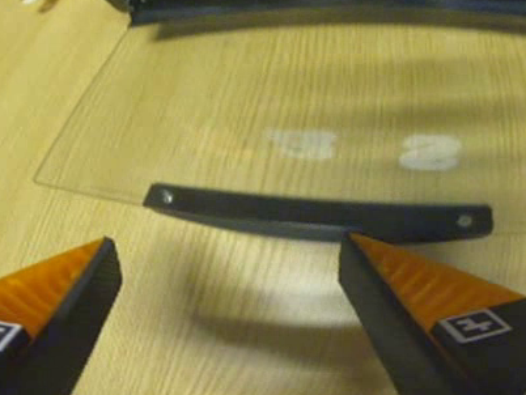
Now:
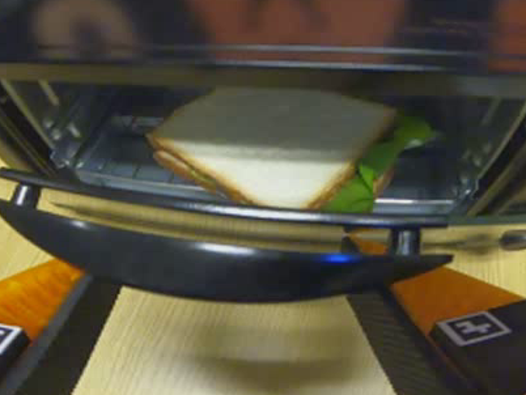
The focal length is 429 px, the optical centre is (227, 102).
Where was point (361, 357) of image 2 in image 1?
[479, 115]
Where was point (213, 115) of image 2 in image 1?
out of view
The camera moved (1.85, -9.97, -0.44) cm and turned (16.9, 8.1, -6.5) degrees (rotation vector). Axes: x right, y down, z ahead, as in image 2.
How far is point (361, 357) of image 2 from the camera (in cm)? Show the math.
In image 1: (479, 115)
Lens distortion: too large to triangulate
Depth: about 21.4 cm
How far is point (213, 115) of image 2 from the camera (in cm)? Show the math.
In image 1: out of view, so can't triangulate
Depth: about 28.6 cm
